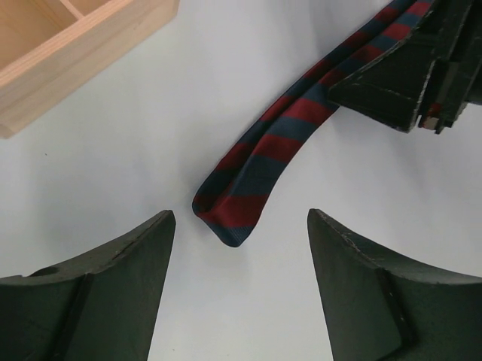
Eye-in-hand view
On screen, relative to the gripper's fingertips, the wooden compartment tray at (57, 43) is higher.
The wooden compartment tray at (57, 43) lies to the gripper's left.
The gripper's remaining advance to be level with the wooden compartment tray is 84 mm.
